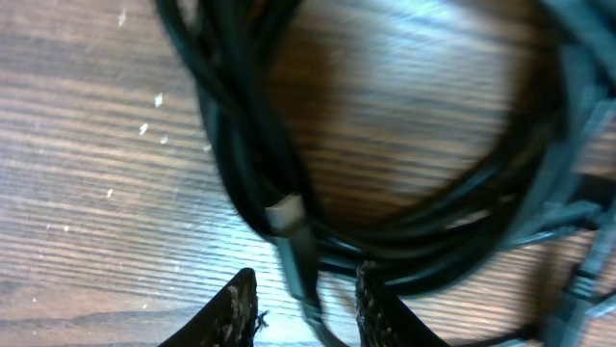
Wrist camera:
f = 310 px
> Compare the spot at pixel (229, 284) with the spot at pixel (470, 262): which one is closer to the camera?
the spot at pixel (229, 284)
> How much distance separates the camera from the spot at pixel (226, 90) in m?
0.087 m
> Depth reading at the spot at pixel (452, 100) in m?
0.091 m
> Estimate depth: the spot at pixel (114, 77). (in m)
0.092 m
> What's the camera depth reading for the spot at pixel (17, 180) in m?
0.106 m
